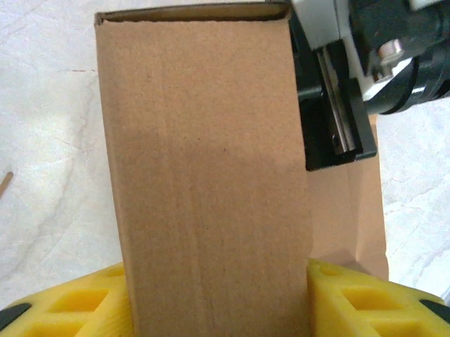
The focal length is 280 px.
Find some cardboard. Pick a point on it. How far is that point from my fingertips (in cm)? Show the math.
Where the fingertips would meet: pixel (223, 273), depth ≈ 9.3 cm
Cardboard: pixel (200, 104), depth ≈ 6.0 cm
Forward = object depth - fingertip depth = 6.0 - 9.3 = -3.3 cm
Right of the fingertips ≈ -0.5 cm
Down from the fingertips ≈ -4.9 cm
Distance = √(forward² + right² + down²) = √((-3.3)² + (-0.5)² + (-4.9)²) = 5.9 cm
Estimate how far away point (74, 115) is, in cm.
23.1
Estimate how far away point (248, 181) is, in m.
0.06
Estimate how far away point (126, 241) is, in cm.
5.8
